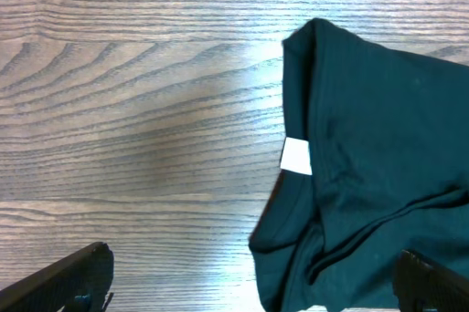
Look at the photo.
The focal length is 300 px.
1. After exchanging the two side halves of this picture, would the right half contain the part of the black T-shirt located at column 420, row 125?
no
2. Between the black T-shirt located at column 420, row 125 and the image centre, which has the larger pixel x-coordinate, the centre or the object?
the object
